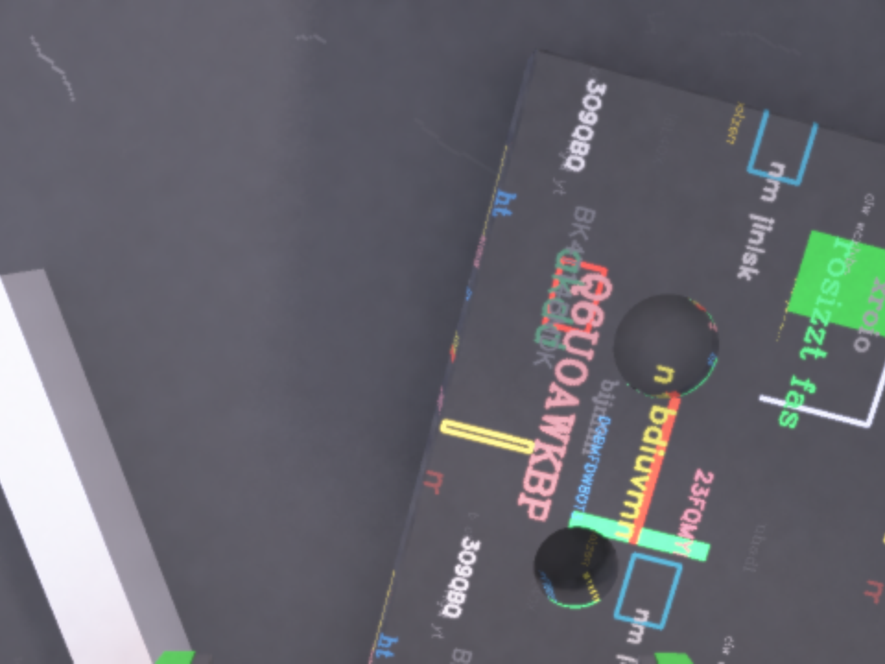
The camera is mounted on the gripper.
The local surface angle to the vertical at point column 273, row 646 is 90°.
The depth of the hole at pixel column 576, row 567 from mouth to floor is 0.010 m.
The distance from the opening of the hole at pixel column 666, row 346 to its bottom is 0.003 m.
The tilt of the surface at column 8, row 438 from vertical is 90°.
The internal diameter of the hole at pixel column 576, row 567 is 0.012 m.
